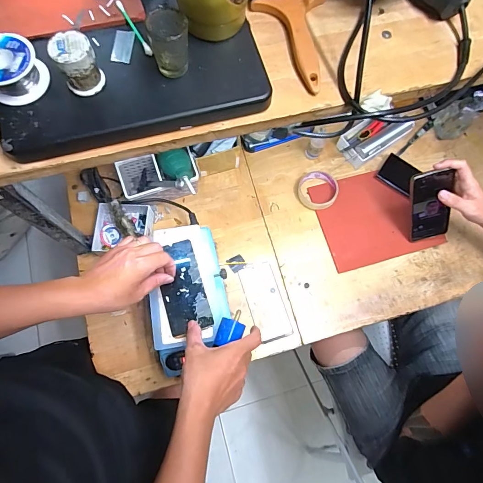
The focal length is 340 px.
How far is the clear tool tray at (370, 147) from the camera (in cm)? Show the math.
Edges: (351, 165), (414, 122)
Actual size ~ 17.5 cm
Size in the image = sqrt((414 - 351)**2 + (165 - 122)**2) = 76 px
Distance from the camera = focal length * actual size / size in the image = 340 * 17.5 / 76 = 78.3 cm
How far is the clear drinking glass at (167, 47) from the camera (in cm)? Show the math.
Edges: (166, 8), (167, 77)
Actual size ~ 6.5 cm
Size in the image = sqrt((167 - 166)**2 + (77 - 8)**2) = 69 px
Distance from the camera = focal length * actual size / size in the image = 340 * 6.5 / 69 = 32.0 cm
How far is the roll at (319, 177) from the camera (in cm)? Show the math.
Edges: (296, 190), (339, 190)
Actual size ~ 9.5 cm
Size in the image = 339 - 296 = 43 px
Distance from the camera = focal length * actual size / size in the image = 340 * 9.5 / 43 = 75.1 cm
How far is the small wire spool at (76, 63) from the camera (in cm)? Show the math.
Edges: (59, 32), (97, 93)
Actual size ~ 6.5 cm
Size in the image = sqrt((97 - 59)**2 + (93 - 32)**2) = 72 px
Distance from the camera = focal length * actual size / size in the image = 340 * 6.5 / 72 = 30.7 cm
